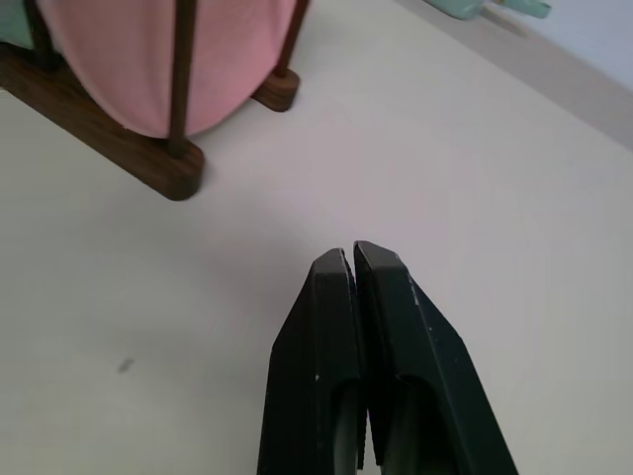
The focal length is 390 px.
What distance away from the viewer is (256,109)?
0.256 m

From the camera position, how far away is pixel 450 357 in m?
0.062

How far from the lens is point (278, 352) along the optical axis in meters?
0.066

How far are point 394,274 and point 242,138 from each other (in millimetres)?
185

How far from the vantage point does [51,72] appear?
0.618 feet

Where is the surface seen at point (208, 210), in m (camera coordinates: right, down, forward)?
(-0.052, -0.014, 0.198)

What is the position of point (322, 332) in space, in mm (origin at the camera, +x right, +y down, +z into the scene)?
(2, 16, 64)

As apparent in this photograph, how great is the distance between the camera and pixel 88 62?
0.422 ft

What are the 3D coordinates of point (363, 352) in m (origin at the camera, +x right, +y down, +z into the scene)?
(0.009, 0.021, 0.069)

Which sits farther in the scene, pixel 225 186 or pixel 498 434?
pixel 225 186

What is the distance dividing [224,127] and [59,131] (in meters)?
0.086

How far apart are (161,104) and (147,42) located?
0.026 metres

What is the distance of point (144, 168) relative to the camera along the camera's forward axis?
0.602 feet

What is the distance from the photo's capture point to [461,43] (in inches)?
17.63

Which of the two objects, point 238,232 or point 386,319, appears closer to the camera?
point 386,319

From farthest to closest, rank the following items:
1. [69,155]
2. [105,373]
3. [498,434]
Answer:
[69,155] → [105,373] → [498,434]

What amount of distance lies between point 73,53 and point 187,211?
0.285 ft

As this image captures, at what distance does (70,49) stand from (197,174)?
7.8 centimetres

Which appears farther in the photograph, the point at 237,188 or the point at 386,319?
the point at 237,188

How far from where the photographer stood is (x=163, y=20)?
0.506 ft

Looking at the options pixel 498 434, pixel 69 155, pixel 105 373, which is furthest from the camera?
pixel 69 155

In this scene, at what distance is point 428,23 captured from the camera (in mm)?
449
